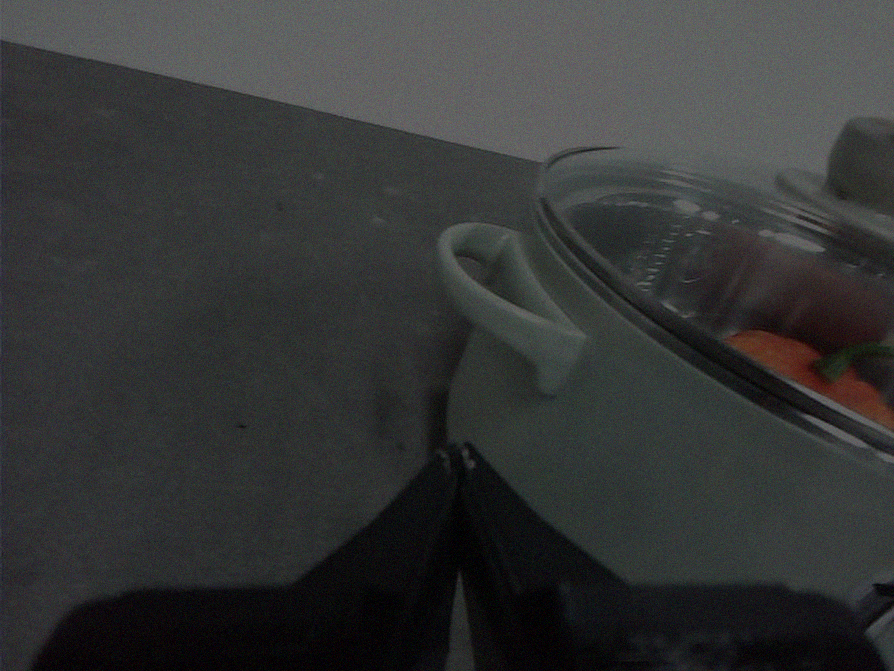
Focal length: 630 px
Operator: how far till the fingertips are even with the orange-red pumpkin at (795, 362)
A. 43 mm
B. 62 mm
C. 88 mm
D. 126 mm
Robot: D
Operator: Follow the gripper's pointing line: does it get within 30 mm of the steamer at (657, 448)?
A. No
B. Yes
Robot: A
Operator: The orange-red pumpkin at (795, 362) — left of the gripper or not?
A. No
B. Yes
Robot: A
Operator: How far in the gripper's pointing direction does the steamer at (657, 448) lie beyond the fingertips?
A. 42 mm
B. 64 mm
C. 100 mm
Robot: A
